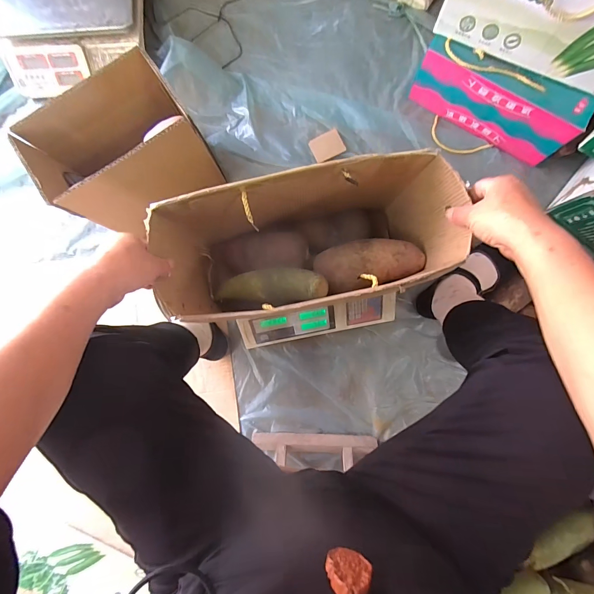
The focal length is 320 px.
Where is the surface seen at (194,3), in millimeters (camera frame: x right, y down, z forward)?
(-255, -731, 804)

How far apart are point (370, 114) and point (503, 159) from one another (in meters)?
0.326

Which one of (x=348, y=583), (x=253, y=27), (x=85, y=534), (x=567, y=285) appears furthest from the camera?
(x=253, y=27)

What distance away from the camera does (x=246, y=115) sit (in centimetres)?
77.3

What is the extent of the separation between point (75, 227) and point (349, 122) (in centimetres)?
70.5

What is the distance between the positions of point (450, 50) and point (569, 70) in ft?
0.710

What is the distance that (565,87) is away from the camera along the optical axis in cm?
62.3

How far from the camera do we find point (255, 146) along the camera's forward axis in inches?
30.26

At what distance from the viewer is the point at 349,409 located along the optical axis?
725 millimetres

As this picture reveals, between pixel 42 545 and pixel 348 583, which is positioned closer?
pixel 348 583

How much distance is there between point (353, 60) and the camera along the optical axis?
793 mm

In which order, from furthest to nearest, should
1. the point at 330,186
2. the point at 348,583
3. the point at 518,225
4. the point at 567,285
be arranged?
1. the point at 330,186
2. the point at 518,225
3. the point at 567,285
4. the point at 348,583

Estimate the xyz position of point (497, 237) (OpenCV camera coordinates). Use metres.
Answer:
(0.200, -0.059, 0.321)

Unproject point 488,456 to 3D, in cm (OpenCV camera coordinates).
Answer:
(20.8, 17.3, 35.1)

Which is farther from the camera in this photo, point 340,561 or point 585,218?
point 585,218

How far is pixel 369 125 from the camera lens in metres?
0.764

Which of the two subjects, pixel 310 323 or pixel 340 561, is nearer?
pixel 340 561

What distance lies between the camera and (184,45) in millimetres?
740

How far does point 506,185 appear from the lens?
0.329 metres

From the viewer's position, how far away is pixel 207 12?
80.0 cm

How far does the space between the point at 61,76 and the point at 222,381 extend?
0.824 meters

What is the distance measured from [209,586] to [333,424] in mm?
442

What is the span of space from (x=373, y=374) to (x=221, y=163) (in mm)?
606
